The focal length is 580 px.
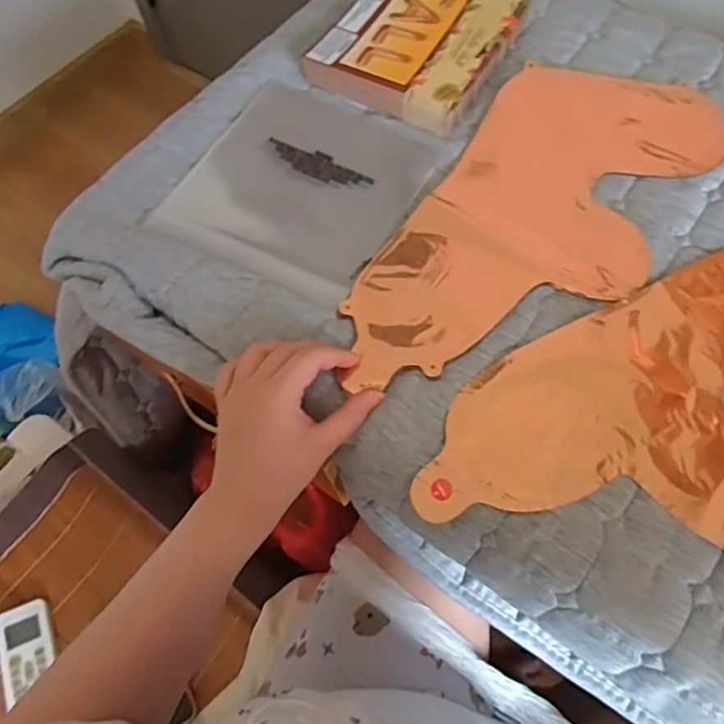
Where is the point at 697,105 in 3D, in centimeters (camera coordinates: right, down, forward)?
(33.6, -25.6, 54.1)

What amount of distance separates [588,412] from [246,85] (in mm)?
463

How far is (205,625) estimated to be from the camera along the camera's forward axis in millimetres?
426

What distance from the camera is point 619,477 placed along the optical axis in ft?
1.340

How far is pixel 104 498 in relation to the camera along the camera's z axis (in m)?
0.751

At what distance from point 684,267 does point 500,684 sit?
0.426 metres

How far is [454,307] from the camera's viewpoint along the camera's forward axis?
0.473 m

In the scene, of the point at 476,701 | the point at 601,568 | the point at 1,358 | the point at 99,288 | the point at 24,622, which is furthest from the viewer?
the point at 1,358

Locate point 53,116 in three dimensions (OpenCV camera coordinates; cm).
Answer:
(-75.2, -61.0, 147.6)

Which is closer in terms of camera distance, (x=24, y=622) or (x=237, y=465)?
(x=237, y=465)

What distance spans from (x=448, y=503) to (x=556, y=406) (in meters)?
0.109

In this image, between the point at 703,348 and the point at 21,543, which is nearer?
the point at 703,348

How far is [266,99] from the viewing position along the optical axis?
0.583 metres

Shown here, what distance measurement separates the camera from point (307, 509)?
2.254 feet

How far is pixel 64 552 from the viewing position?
73.1cm

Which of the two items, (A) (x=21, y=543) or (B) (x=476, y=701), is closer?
(B) (x=476, y=701)

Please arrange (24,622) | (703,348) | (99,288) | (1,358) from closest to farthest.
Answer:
(703,348) → (99,288) → (24,622) → (1,358)

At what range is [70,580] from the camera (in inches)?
28.46

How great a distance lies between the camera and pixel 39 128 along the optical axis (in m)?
1.495

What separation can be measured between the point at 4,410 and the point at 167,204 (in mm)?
748

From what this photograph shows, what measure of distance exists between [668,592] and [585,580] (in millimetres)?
53

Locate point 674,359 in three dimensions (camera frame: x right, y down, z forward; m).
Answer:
(0.247, -0.003, 0.439)

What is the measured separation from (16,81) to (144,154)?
1368 mm
